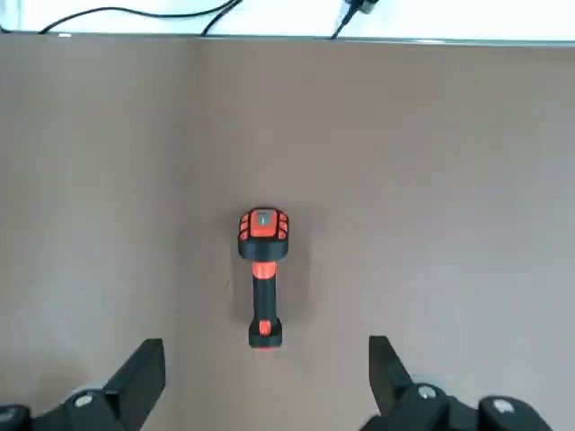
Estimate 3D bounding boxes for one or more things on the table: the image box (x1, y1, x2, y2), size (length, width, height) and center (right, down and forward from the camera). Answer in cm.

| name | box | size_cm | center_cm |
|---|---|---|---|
| red and black flashlight | [238, 207, 288, 347] | [18.8, 6.3, 8.8] | [-3.3, 8.4, 49.2] |

